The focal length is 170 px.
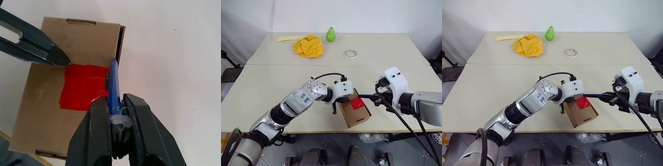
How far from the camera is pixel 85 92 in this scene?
154 millimetres

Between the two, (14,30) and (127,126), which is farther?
(14,30)

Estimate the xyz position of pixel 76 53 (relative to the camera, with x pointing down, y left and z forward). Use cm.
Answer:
(-2.8, 3.3, 16.7)

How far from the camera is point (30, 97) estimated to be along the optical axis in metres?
0.155

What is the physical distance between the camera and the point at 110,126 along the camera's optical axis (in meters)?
0.067

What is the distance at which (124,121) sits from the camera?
0.071m

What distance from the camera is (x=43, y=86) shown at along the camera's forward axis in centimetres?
15.8

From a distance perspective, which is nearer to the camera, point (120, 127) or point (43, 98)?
point (120, 127)

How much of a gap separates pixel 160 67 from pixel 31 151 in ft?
0.604

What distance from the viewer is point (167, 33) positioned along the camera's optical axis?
254mm

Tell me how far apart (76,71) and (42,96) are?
0.126 feet

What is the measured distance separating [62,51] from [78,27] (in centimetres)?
3.4

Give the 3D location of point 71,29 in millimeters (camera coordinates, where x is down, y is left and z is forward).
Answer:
(-54, 39, 173)

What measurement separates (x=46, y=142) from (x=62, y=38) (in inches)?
3.90

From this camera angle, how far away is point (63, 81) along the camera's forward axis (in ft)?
0.523

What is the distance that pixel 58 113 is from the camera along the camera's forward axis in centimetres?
14.8

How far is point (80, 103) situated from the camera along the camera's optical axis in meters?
0.151

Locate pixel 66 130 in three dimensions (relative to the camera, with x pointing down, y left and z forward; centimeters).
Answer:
(4.0, 3.7, 14.2)

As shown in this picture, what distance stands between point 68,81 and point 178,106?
5.84 inches

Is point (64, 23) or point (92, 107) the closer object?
point (92, 107)

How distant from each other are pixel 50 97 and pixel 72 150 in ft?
0.340
